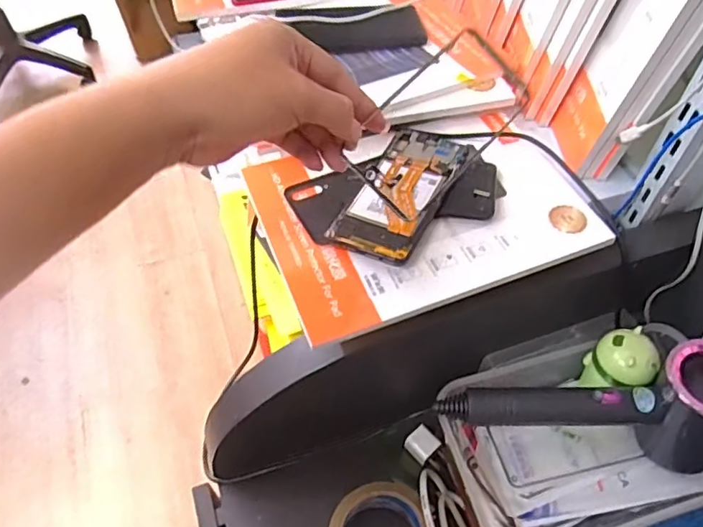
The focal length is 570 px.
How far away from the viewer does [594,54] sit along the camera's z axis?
512 mm

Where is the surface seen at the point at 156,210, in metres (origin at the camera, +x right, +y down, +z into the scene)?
(-0.602, -0.166, 1.815)

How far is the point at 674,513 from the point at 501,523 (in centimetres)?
15.0

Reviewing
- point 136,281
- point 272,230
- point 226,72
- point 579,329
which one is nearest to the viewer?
point 226,72

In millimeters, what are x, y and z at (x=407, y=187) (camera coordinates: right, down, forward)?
(48, -65, 485)

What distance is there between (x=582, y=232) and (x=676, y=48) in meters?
0.156

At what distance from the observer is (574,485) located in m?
0.491

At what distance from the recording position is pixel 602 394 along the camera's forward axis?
1.532ft

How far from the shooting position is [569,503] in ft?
1.586

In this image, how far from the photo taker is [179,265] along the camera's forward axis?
170.7cm

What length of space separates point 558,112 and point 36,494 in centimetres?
137.2

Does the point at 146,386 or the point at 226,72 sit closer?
the point at 226,72

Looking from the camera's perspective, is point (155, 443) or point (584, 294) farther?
point (155, 443)

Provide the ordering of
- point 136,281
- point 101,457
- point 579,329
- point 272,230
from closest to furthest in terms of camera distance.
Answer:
point 272,230, point 579,329, point 101,457, point 136,281

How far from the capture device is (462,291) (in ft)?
1.451

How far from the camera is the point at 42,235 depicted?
0.319 metres

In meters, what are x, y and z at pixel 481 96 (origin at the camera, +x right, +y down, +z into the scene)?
(0.128, -0.164, 0.556)

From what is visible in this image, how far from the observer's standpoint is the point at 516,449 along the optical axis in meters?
0.510

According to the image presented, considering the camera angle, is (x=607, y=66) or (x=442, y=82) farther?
(x=442, y=82)

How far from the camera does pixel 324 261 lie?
1.494 ft

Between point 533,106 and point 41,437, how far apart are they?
4.463ft

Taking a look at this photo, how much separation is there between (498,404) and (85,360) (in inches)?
52.45
